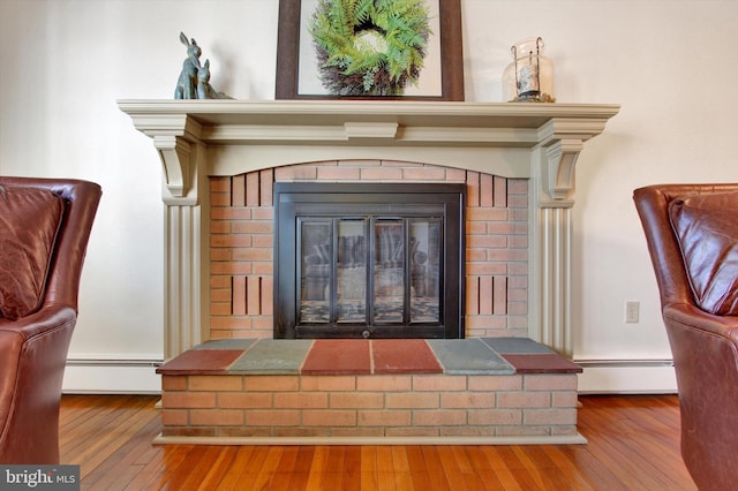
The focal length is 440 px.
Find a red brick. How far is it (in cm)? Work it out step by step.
Pixel: (384, 383)
Opposite edges: (356, 383), (412, 382)
Apparent span = sqrt((412 - 356)^2 + (383 - 382)^2) = 56 px
True span ≈ 20.7 cm
Distance = focal length * true span / apparent span = 440 * 20.7 / 56 = 162.6 cm
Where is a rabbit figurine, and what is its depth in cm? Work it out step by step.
Pixel: (188, 70)
Opposite edges: (186, 98), (193, 38)
Apparent span = sqrt((193 - 186)^2 + (98 - 38)^2) = 60 px
True span ≈ 25.1 cm
Distance = focal length * true span / apparent span = 440 * 25.1 / 60 = 184.1 cm
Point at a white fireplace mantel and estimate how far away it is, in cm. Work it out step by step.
Pixel: (368, 138)
Opposite edges: (164, 173), (572, 176)
Apparent span = sqrt((572 - 164)^2 + (176 - 173)^2) = 408 px
True span ≈ 178.9 cm
Distance = focal length * true span / apparent span = 440 * 178.9 / 408 = 192.9 cm
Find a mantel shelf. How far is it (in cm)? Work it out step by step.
Pixel: (368, 121)
Opposite edges: (119, 104), (614, 114)
Apparent span = sqrt((614 - 119)^2 + (114 - 104)^2) = 495 px
True span ≈ 205.4 cm
Distance = focal length * true span / apparent span = 440 * 205.4 / 495 = 182.6 cm
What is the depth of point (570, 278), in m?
1.985
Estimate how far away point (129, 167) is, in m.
2.051
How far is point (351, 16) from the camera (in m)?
1.939
